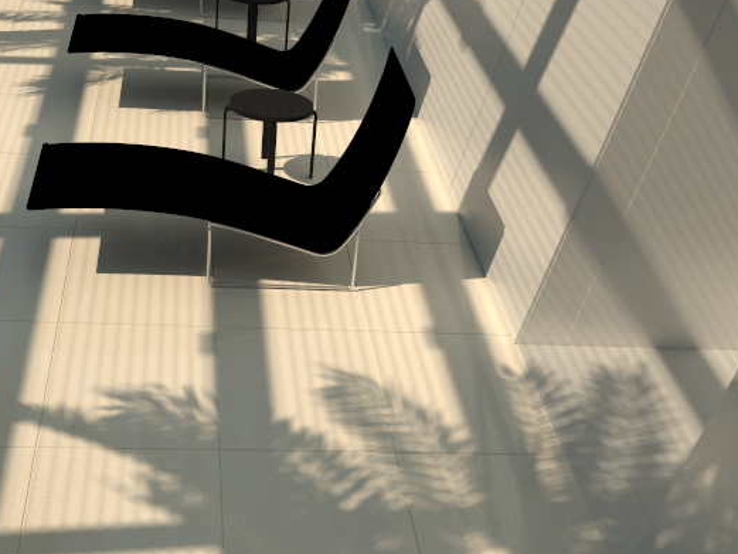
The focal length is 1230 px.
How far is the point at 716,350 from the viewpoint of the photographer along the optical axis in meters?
6.93

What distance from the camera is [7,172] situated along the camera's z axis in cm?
811

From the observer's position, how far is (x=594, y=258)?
6573 mm

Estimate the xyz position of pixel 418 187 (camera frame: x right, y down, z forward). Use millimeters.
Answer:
(337, -599, 8566)

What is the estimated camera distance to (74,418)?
571cm

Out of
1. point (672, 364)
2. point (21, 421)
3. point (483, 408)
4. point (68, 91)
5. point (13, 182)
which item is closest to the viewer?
point (21, 421)

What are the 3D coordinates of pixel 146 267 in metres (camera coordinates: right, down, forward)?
(-1.28, -0.05, 7.13)

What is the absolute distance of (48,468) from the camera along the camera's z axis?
211 inches

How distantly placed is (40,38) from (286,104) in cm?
332

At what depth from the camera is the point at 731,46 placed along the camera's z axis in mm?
6120

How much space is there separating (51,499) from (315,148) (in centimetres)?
440

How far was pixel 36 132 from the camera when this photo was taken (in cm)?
876

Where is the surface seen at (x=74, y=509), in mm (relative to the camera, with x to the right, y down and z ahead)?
(-1242, 978, 5113)

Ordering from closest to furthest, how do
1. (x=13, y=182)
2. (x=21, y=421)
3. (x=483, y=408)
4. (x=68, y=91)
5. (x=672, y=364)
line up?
(x=21, y=421) < (x=483, y=408) < (x=672, y=364) < (x=13, y=182) < (x=68, y=91)

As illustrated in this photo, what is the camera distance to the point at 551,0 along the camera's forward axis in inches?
295

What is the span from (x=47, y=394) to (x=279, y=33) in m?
6.23

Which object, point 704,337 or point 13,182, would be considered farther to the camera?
point 13,182

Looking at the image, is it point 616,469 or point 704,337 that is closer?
point 616,469

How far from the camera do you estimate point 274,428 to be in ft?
19.0

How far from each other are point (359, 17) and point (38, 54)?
3267 mm

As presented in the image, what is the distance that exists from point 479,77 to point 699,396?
299cm

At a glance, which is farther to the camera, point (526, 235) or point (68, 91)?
point (68, 91)

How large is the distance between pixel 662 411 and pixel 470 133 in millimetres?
2777
